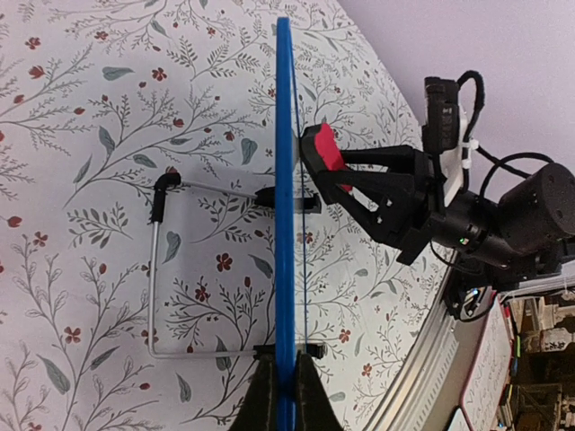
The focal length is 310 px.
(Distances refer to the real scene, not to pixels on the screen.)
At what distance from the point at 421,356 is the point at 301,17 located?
0.592 metres

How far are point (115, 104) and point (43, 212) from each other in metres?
0.117

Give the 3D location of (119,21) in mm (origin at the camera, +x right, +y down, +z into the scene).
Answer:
(-182, -209, 257)

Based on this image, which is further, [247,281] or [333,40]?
[333,40]

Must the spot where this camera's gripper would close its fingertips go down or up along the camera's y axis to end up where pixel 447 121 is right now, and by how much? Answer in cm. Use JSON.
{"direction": "up", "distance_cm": 11.4}

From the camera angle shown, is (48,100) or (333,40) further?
(333,40)

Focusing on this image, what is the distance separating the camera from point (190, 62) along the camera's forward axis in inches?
11.84

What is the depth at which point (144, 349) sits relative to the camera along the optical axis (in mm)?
206

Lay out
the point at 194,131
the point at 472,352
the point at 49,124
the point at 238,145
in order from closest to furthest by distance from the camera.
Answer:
1. the point at 49,124
2. the point at 194,131
3. the point at 238,145
4. the point at 472,352

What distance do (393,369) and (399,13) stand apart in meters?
0.684

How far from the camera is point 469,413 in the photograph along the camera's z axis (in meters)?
0.465

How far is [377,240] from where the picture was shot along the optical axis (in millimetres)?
258

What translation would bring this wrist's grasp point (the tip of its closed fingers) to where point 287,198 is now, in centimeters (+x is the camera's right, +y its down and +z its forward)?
(0.0, -5.6, 0.1)

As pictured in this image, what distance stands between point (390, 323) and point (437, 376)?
0.578 ft

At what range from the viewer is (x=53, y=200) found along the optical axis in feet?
0.631

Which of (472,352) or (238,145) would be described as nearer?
(238,145)

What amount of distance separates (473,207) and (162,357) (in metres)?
0.286

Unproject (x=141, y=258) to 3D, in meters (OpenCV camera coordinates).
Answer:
(-0.115, 0.037, 0.226)

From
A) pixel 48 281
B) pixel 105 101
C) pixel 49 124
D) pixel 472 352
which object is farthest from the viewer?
pixel 472 352

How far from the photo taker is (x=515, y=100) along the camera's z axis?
485mm

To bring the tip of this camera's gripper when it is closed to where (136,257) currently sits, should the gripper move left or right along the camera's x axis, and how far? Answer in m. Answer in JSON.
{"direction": "left", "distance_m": 0.119}

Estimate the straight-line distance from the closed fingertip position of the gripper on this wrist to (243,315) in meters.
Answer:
0.181

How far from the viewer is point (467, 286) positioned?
1.701ft

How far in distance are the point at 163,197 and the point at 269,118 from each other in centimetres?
16.4

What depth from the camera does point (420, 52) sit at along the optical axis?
56.4 centimetres

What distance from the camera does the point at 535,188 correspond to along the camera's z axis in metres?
0.174

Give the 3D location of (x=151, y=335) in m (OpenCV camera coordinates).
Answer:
(-0.105, 0.097, 0.212)
